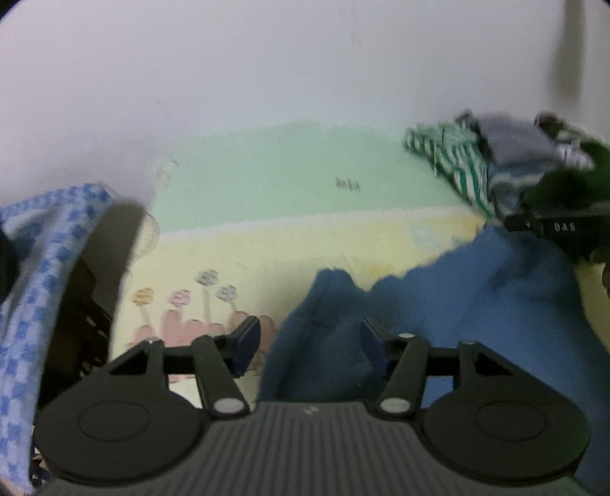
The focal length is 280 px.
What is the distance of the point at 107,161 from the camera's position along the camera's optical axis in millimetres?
393

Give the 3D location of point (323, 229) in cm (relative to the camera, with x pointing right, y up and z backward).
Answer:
(1.1, 2.5, -29.4)

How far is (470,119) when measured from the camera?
0.391 metres

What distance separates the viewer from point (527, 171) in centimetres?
35.0

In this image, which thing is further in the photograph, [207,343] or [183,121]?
[183,121]

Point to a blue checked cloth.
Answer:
(38,286)

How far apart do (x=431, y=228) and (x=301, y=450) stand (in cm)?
31.3

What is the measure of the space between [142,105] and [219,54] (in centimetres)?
14.7

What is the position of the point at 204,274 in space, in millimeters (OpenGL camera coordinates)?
(-96, -18, -239)

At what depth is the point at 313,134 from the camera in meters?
0.440

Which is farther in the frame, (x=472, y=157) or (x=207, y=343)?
(x=472, y=157)

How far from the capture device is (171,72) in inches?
12.90

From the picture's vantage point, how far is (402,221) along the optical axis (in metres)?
0.318

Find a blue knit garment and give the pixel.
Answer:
(477,305)

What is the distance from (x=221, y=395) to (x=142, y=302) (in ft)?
0.637

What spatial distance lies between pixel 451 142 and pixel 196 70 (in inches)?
16.21

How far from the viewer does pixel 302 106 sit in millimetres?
429

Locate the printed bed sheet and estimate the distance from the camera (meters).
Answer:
[305, 229], 0.291 meters

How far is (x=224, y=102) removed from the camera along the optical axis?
1.286ft

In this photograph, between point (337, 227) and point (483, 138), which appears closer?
point (337, 227)
